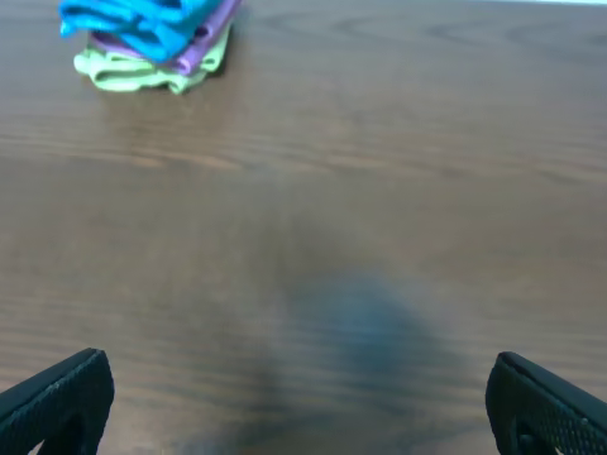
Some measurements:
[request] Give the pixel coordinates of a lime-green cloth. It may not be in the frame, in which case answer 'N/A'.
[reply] column 142, row 73
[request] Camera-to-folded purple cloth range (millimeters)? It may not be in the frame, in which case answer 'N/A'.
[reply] Roughly 369 millimetres.
